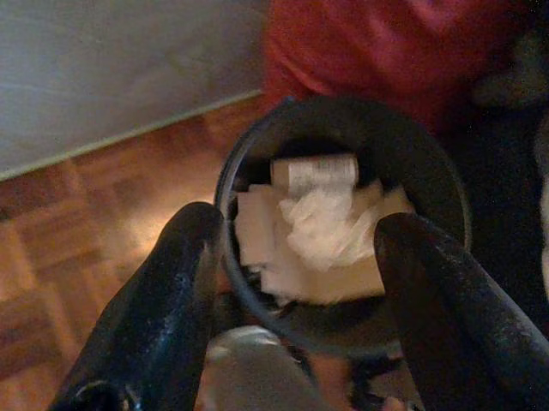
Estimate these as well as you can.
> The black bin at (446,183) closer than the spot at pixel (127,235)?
yep
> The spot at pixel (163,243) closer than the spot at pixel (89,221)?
yep
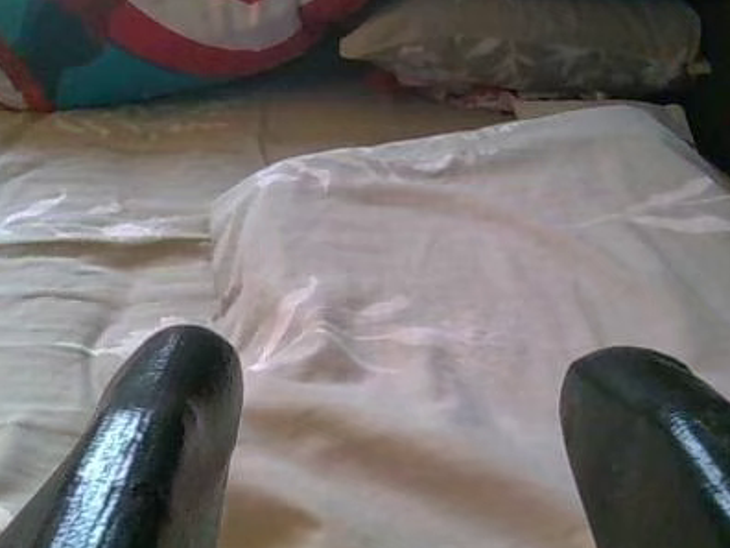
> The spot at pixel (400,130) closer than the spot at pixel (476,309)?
nope
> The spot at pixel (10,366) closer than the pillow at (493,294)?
nope
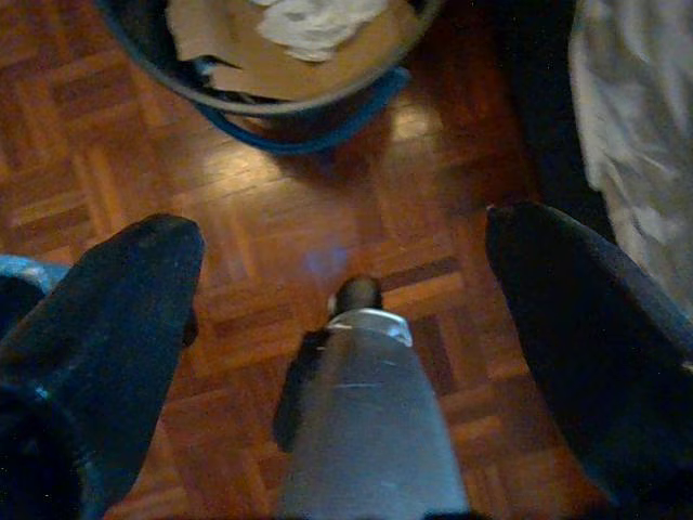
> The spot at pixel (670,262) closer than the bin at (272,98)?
yep
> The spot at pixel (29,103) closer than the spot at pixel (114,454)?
nope
